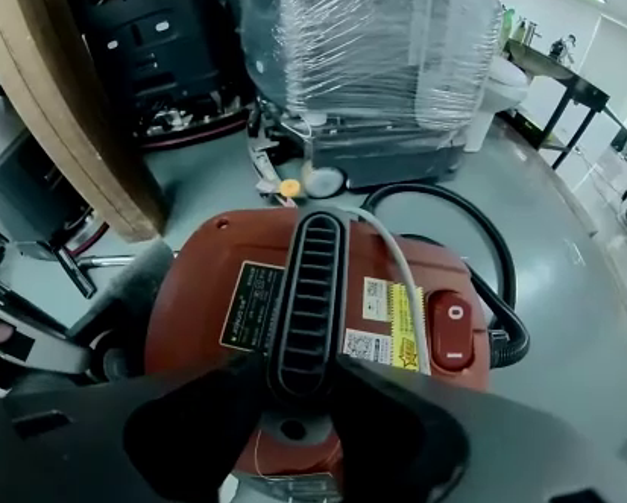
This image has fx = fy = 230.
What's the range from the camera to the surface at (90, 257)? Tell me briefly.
The z-distance from the camera to the surface at (90, 257) is 58.8 centimeters.

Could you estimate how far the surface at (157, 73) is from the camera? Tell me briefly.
Measured from the camera, the surface at (157, 73) is 65.6 centimeters away.

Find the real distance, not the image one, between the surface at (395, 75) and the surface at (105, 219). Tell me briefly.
The distance separating the surface at (395, 75) and the surface at (105, 219) is roughly 88.7 centimeters.

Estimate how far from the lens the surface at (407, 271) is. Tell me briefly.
The estimated depth of the surface at (407, 271) from the camera is 14.3 centimeters.

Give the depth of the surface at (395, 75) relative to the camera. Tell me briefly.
The distance from the camera to the surface at (395, 75) is 43.9 centimeters.

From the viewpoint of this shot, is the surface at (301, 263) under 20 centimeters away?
yes

